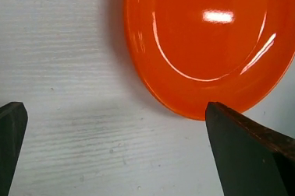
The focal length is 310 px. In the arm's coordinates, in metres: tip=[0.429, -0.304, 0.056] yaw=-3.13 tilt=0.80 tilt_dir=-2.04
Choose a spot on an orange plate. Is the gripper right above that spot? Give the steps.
Orange plate: pixel (218, 0)
Where the gripper would land: (90, 91)
Error right in the picture ≈ 0.088 m
Error up in the picture ≈ 0.053 m
Picture right, in the arm's axes = (cos(yaw), sin(yaw)) = (cos(-3.13), sin(-3.13)) = (-1.000, -0.012)
Picture up, in the arm's axes = (-sin(yaw), cos(yaw)) = (0.012, -1.000)
Move = error right · picture right + error up · picture up = 0.088 · (-1.000, -0.012) + 0.053 · (0.012, -1.000) = (-0.087, -0.054) m
Goal = tip + move = (0.429, -0.304) + (-0.087, -0.054) = (0.342, -0.358) m
Distance to move = √((-0.087)² + (-0.054)²) = 0.102 m
Lined up (within 0.02 m)? 0.102 ≥ 0.02, so no
